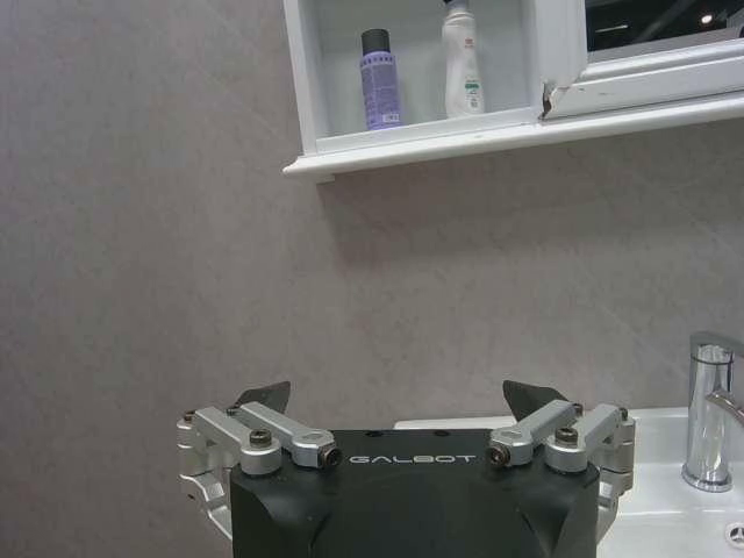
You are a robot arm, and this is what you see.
The purple bottle located at x=378, y=63 — how wide is it in reality, in cm?
Answer: 4.2
What's the biggest dimension of the purple bottle located at x=378, y=63, in cm?
Answer: 12.2
I'd like the distance from the camera to the black cap located at x=376, y=40. Give it in cm.
Answer: 55.7
